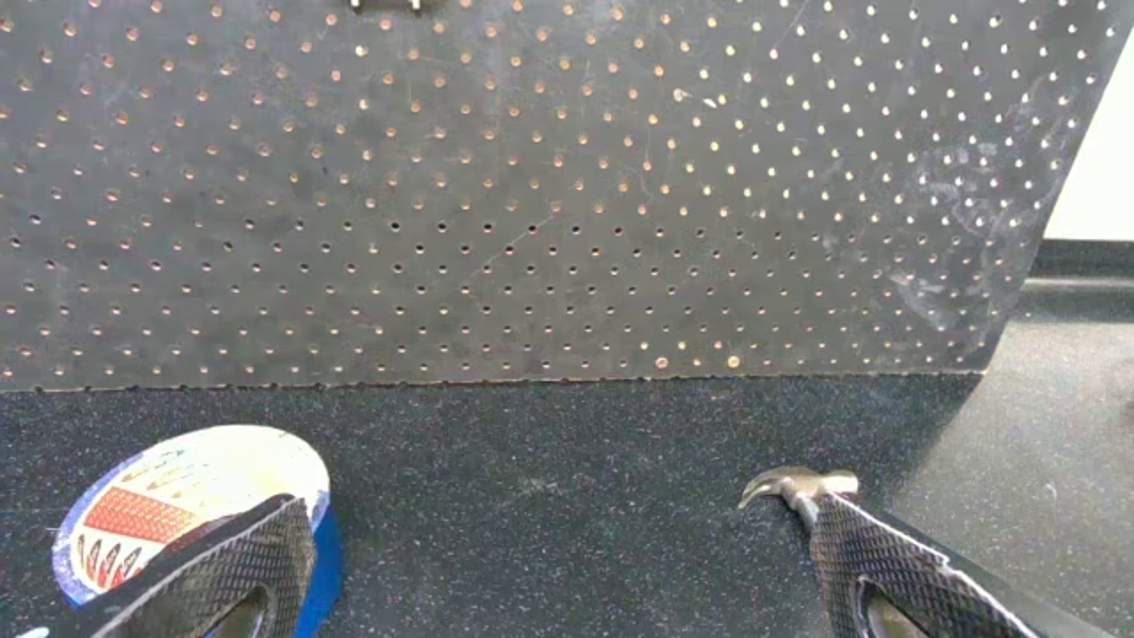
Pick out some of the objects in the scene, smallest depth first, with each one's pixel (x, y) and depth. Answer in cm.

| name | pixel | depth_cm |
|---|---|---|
| blue round container | [176, 486] | 24.9 |
| black perforated pegboard | [277, 192] | 30.9 |

